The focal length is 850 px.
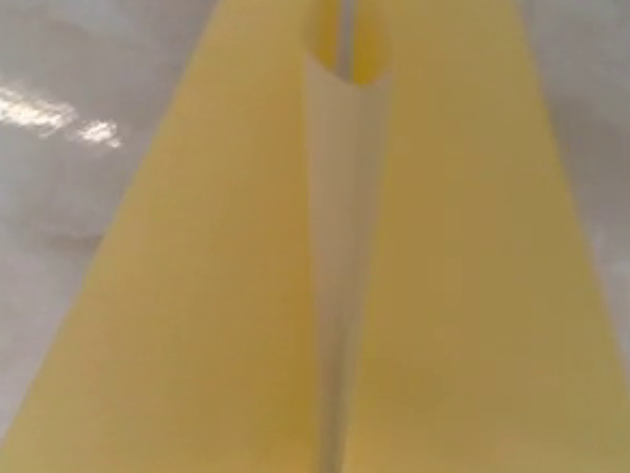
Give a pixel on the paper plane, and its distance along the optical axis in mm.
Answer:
[184,331], 158 mm

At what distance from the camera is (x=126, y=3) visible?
0.15 metres

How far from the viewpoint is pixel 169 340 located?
0.518 feet

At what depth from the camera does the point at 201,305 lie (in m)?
0.16

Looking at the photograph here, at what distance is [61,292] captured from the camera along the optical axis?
15.9 centimetres

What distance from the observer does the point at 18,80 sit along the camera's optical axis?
15.3 centimetres

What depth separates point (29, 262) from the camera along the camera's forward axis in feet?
0.52

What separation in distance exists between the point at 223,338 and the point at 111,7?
6.3cm

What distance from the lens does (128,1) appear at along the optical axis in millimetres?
154

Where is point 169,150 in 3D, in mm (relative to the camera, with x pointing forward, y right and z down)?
(158, -27, -16)

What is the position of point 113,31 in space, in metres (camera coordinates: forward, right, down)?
(0.154, -0.037, -0.037)

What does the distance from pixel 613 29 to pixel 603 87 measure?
0.038ft

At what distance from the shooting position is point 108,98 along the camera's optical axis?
0.16m
